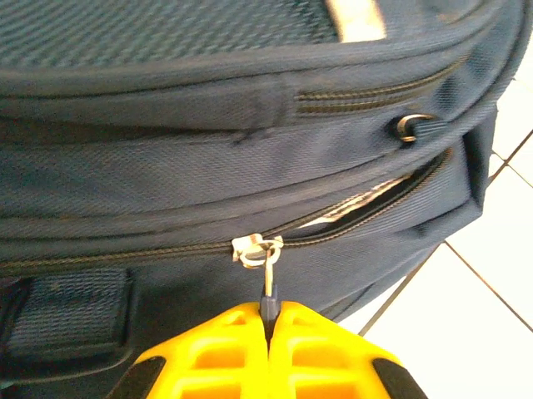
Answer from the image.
Q: With respect to the gripper, is the zipper near x=334, y=99 located on the left or on the right? Format: JSON
A: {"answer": "right"}
Q: depth of the zipper near x=334, y=99
In centimeters, please. Roughly is fine. Format: JSON
A: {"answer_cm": 7}
